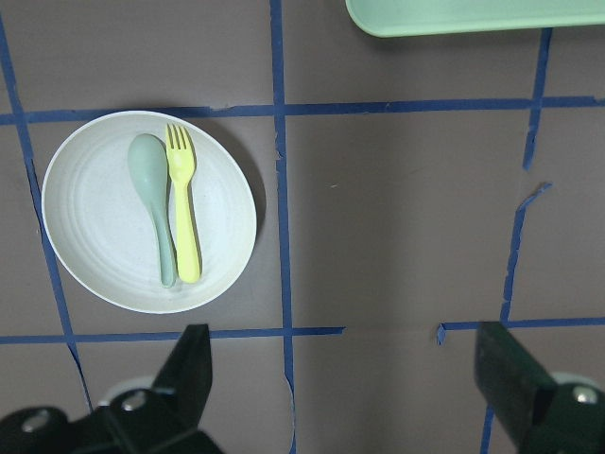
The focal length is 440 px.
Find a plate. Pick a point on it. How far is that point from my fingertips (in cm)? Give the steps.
Where the fingertips would meet: pixel (342, 332), depth ~ 15.9 cm
Plate: pixel (94, 221), depth ~ 43.6 cm
Ahead = object depth - fingertip depth = 43.6 - 15.9 = 27.7 cm
Right of the fingertips ~ -22.5 cm
Down from the fingertips ~ -4.2 cm
Total distance = sqrt(ahead**2 + right**2 + down**2) = sqrt(27.7**2 + (-22.5)**2 + (-4.2)**2) = 35.9 cm
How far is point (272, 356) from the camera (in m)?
0.50
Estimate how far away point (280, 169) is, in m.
0.43
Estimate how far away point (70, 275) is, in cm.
45.9
